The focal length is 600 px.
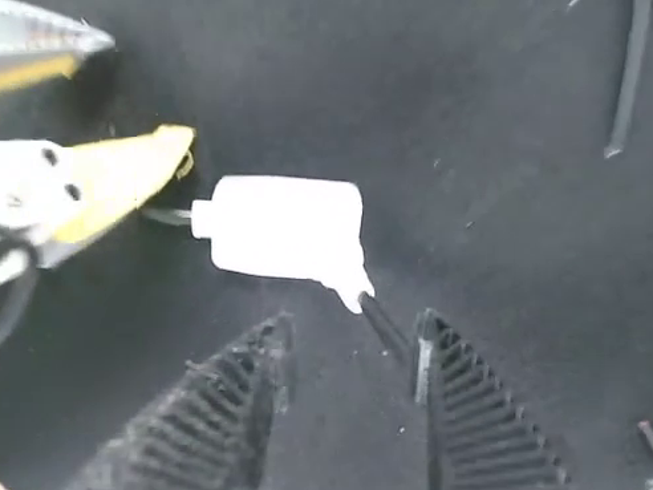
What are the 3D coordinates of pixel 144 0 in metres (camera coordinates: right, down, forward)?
(-0.059, -0.079, 0.200)

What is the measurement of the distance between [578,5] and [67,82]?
17.3 centimetres

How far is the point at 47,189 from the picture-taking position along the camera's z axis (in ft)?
0.519

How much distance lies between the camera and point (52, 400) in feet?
0.791

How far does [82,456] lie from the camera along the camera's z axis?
9.73 inches

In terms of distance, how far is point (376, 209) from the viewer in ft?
0.721

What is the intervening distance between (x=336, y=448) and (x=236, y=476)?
164mm

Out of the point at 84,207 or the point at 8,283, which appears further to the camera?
the point at 8,283

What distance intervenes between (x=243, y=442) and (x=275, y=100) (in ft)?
0.459

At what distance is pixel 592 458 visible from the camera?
247 millimetres

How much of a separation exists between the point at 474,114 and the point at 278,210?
7.6cm

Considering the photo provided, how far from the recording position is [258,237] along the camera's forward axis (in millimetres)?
201

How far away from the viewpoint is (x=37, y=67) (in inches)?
7.24

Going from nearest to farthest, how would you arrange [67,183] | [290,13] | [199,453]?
[199,453]
[67,183]
[290,13]

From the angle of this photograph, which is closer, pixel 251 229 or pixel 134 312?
pixel 251 229

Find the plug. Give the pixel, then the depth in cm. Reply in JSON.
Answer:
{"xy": [280, 225], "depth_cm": 20.0}

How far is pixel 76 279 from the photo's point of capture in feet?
0.750

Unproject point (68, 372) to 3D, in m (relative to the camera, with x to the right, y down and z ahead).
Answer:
(-0.101, 0.050, 0.238)
